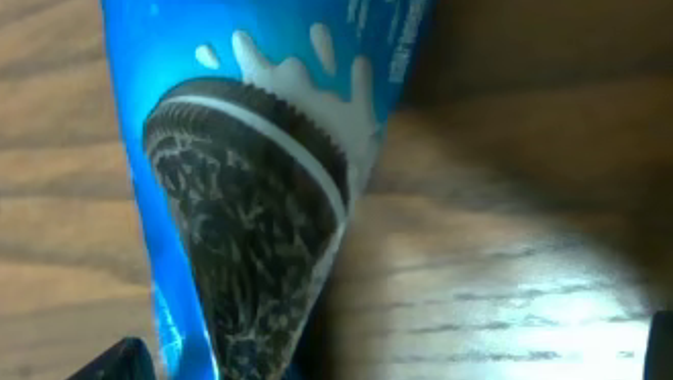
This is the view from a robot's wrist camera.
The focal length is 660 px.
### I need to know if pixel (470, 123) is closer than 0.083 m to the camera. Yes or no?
No.

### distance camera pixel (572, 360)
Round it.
11 cm.

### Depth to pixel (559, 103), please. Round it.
10 cm.

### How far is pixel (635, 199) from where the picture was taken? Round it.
10 cm.

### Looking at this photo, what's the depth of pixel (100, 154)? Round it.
16 cm.

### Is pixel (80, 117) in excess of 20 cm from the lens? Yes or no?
No.

